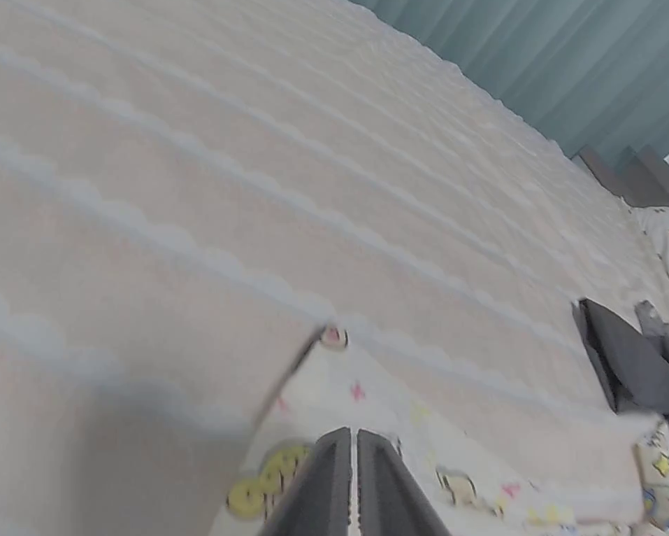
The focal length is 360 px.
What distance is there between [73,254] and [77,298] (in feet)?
0.077

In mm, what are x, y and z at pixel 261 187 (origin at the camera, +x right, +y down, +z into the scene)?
(-49, -54, 238)

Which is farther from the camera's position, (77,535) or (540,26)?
(540,26)

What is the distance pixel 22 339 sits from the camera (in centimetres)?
12.0

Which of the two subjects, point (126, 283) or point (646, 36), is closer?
point (126, 283)

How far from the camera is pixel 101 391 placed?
0.419 feet

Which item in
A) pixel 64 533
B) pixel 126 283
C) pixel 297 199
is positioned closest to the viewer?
pixel 64 533

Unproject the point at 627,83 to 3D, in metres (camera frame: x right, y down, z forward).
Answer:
(1.146, -0.713, 1.058)

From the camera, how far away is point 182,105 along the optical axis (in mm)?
246

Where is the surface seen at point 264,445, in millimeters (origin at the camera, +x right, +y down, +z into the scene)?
(-28, 70, 136)

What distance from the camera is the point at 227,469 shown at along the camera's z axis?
13.5 centimetres

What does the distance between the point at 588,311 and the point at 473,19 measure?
107.7 centimetres

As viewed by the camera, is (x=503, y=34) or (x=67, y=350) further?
(x=503, y=34)

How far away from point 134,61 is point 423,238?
11.07 inches

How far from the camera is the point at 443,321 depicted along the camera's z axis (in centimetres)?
24.9

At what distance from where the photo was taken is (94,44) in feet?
0.772

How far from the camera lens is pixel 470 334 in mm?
256

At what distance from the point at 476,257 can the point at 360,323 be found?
6.61 inches

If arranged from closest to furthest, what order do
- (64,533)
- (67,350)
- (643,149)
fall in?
(64,533), (67,350), (643,149)

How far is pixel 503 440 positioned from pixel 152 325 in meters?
0.218

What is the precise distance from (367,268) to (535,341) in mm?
178

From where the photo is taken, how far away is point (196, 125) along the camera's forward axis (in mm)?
241

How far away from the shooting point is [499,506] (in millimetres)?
149
